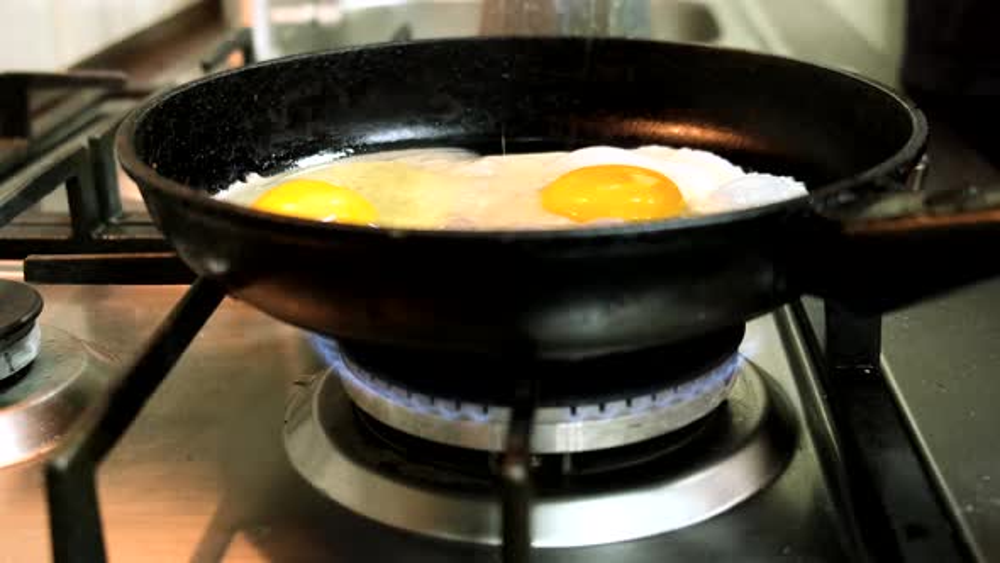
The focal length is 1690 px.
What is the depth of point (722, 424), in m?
0.497
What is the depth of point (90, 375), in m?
0.526
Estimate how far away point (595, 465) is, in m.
0.474
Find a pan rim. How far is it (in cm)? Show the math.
Position in the image: (502, 234)
Endpoints: (122, 167), (922, 146)
Apparent span = √((922 - 122)² + (167 - 146)²) = 800 px
True span ≈ 20.6 cm
Distance = focal length × true span / apparent span = 1690 × 20.6 / 800 = 43.5 cm
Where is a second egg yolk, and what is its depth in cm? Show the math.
Position in the image: (612, 194)
Endpoints: (543, 194), (682, 197)
Apparent span = √((682 - 543)² + (197 - 194)²) = 139 px
True span ≈ 4.5 cm
Distance = focal length × true span / apparent span = 1690 × 4.5 / 139 = 54.7 cm
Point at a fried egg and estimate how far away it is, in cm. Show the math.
Position in the image: (512, 187)
Endpoints: (217, 197), (802, 187)
Apparent span = √((802 - 217)² + (197 - 187)²) = 585 px
True span ≈ 19.7 cm
Distance = focal length × true span / apparent span = 1690 × 19.7 / 585 = 56.9 cm
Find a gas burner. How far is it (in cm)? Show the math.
Position in the image: (560, 479)
Endpoints: (300, 468), (788, 458)
Apparent span = √((788 - 300)² + (468 - 458)²) = 488 px
True span ≈ 13.8 cm
Distance = focal length × true span / apparent span = 1690 × 13.8 / 488 = 47.8 cm
